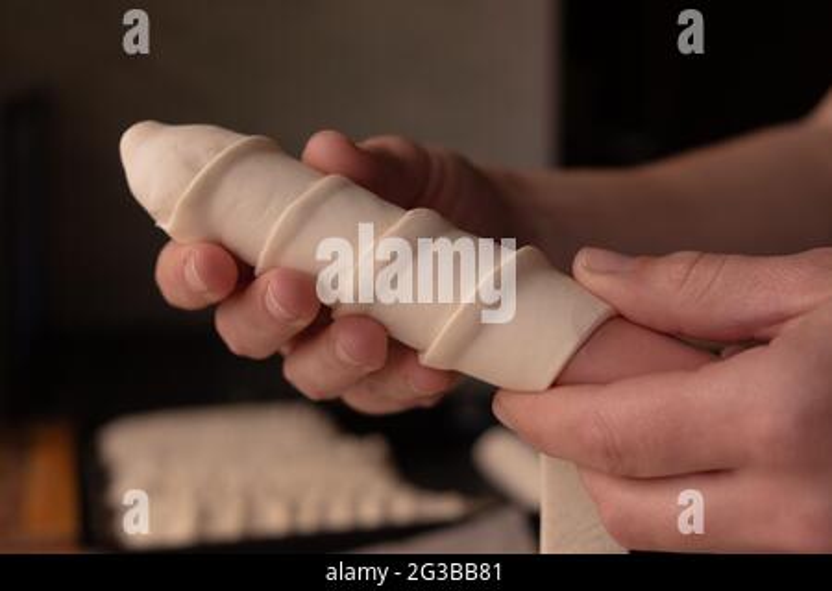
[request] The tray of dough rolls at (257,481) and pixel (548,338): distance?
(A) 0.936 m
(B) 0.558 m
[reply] B
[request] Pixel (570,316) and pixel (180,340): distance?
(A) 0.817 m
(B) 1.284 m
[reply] A
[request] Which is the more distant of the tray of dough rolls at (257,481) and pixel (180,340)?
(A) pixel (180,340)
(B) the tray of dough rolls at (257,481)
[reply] A
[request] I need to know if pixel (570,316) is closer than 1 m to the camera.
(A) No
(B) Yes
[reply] B
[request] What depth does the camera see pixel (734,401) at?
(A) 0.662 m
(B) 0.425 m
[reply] A
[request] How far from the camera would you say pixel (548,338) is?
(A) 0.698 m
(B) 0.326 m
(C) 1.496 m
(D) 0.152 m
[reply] A
